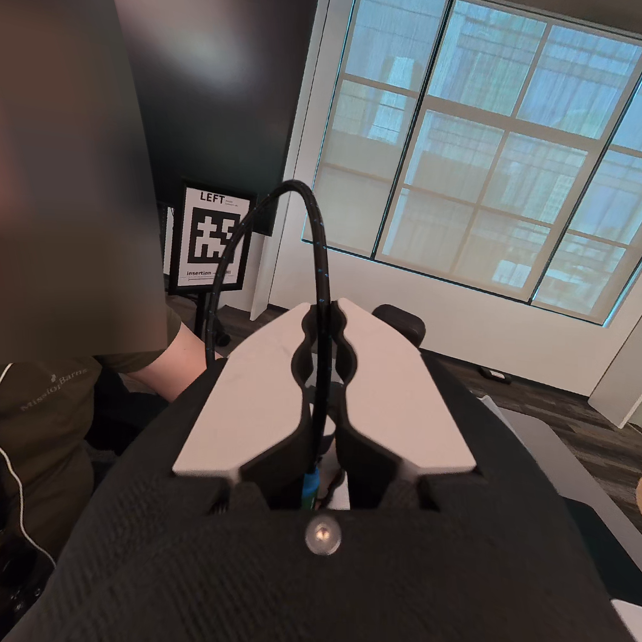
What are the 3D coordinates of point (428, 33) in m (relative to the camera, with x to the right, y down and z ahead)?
(0.848, -2.237, 2.370)

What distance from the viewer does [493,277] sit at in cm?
283.0

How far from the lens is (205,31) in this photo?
1.232m

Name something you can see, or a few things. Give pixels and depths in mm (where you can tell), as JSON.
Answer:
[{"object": "plug", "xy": [311, 486], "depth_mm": 141}, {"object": "cable", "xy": [320, 274]}]

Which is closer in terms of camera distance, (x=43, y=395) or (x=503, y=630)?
(x=503, y=630)

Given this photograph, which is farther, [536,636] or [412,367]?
[412,367]

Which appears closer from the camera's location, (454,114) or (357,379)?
(357,379)

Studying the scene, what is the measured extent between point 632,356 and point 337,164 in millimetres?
3142

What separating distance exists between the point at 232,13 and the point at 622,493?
3.125m

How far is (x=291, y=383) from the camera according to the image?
0.086 m

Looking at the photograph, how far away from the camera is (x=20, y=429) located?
31.7cm

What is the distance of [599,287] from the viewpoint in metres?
2.720

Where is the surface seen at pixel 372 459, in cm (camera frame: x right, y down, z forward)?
(1.2, 3.1, 6.7)

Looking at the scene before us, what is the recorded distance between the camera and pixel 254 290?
9.429 ft

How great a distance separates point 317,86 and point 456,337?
254.6cm

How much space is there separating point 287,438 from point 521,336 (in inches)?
135.17

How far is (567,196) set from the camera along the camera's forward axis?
2.558 metres

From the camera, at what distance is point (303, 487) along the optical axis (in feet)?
0.450
